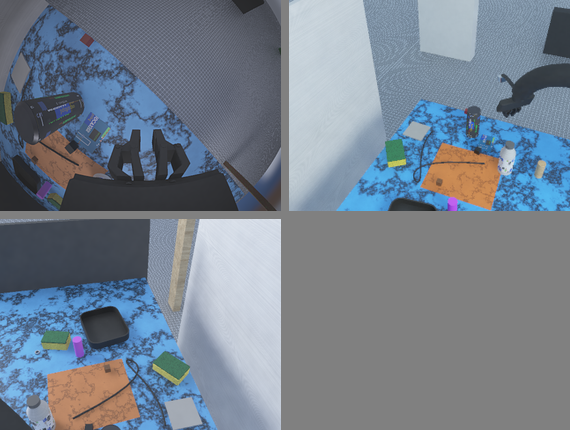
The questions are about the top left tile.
Q1. What's the distance to the card near [91, 132] from the camera position (metres)?
A1. 0.219

Q2. Measure the block near [71, 147] to the tile near [20, 72], straight line. Give it in metres.
A2. 0.262

Q3. Range to the cube near [87, 40] (metres)?
A3. 0.168

Q4. the camera and the can near [46, 115] less than 0.2 m apart?
A4. yes

